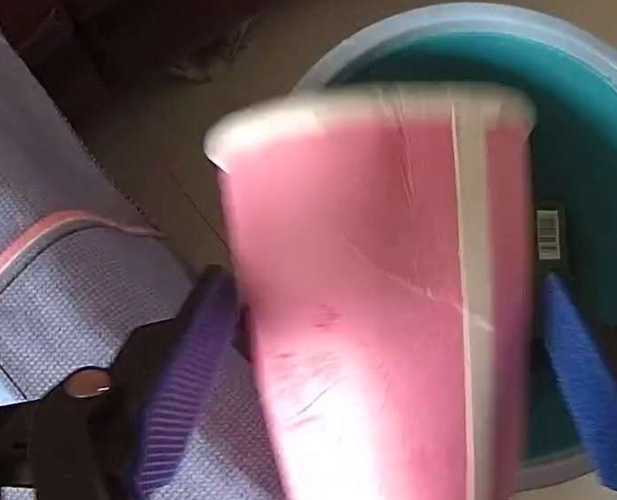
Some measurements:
**Where in the image do you see a blurred pink paper cup, and how far from the camera (in centimetres)?**
[381, 317], 10.4 centimetres

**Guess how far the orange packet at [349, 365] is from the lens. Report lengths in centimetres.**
The camera can't see the orange packet from here.

**Does pixel [402, 430] fall at a range of less than 5.3 centimetres from the camera?**
No.

